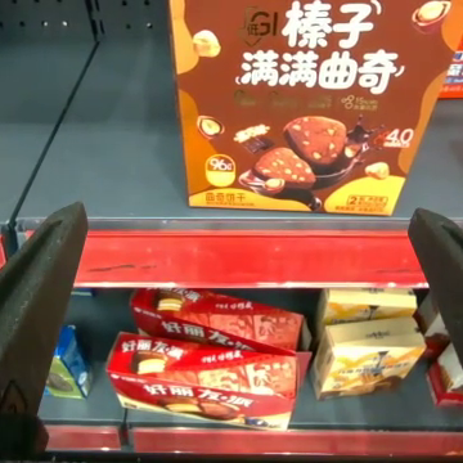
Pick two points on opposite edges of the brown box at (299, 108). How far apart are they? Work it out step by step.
Physical size ≈ 13.1 cm
Endpoints: (178, 108), (434, 108)
Size in pixels = 434 − 178 = 256 px
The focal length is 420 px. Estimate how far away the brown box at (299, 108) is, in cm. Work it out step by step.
Depth = focal length × physical size / size in pixels = 420 × 13.1 / 256 = 21.5 cm
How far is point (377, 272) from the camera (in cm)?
28.4
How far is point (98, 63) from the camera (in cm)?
44.0
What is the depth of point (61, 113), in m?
0.378
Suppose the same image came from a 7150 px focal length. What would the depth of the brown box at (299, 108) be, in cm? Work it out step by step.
Depth = focal length × physical size / size in pixels = 7150 × 13.1 / 256 = 365.9 cm
